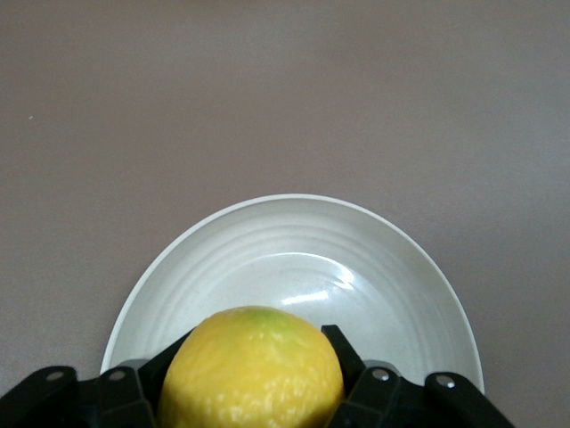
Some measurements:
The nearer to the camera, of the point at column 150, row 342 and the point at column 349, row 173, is the point at column 150, row 342.
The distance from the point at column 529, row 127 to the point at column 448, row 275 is 165 mm.
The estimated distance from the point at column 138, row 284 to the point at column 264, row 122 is 135 mm.
